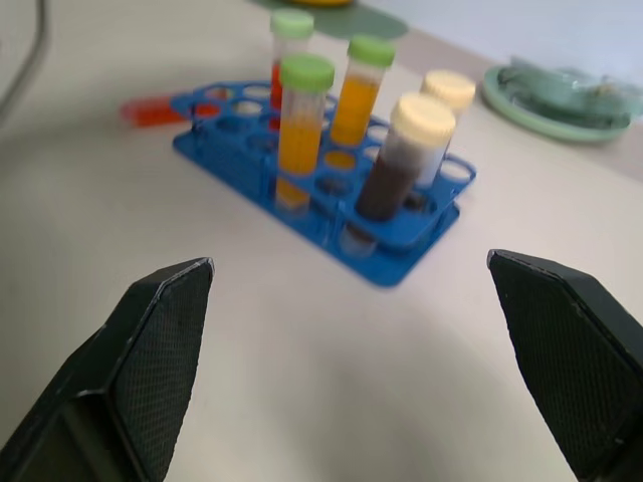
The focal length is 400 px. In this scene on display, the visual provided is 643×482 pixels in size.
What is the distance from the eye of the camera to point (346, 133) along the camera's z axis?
0.326 m

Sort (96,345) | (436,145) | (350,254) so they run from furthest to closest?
(350,254) > (436,145) > (96,345)

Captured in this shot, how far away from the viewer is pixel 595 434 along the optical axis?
2.52 inches

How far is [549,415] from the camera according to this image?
7.6 centimetres

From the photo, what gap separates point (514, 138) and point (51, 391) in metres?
0.517

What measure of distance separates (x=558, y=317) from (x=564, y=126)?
0.492m

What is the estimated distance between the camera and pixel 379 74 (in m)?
0.299

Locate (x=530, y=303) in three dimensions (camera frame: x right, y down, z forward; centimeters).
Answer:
(4.5, 1.4, 8.3)

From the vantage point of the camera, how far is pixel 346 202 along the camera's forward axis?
27.3 centimetres

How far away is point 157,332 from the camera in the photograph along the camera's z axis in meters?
0.069

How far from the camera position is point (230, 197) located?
0.326m

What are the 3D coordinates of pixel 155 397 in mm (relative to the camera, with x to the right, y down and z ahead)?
(-28, 27, 67)

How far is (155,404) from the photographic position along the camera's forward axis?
6.7 cm

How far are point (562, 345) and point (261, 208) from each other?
0.878 ft

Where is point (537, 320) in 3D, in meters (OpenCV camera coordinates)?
(0.045, 0.017, 0.081)

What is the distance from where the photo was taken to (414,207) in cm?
28.5

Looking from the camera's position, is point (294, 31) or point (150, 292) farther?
point (294, 31)

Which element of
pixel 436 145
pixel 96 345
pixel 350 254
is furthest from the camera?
pixel 350 254

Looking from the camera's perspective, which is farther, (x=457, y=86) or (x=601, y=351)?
(x=457, y=86)

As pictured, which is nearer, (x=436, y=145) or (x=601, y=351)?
(x=601, y=351)

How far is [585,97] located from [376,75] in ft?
1.072

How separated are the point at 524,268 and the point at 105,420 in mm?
84

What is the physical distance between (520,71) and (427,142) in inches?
14.43
